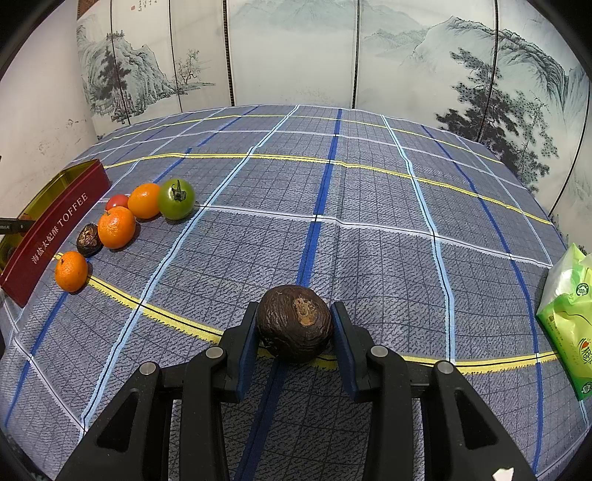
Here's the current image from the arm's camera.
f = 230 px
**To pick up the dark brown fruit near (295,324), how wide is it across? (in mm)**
roughly 35 mm

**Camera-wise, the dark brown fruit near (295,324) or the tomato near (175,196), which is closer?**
the dark brown fruit

